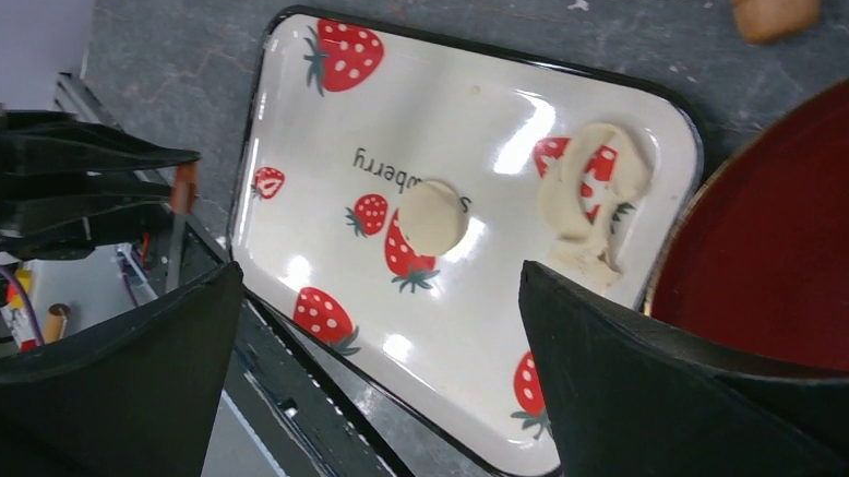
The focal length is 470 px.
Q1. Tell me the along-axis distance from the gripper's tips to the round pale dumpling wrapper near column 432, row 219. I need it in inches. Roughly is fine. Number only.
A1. 5

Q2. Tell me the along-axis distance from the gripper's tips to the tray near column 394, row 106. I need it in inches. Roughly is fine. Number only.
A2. 8

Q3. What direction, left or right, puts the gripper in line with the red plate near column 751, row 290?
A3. right

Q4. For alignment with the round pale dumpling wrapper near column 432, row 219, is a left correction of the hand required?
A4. nope

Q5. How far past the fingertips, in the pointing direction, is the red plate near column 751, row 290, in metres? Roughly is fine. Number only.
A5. 0.04

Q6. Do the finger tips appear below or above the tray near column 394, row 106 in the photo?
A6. below

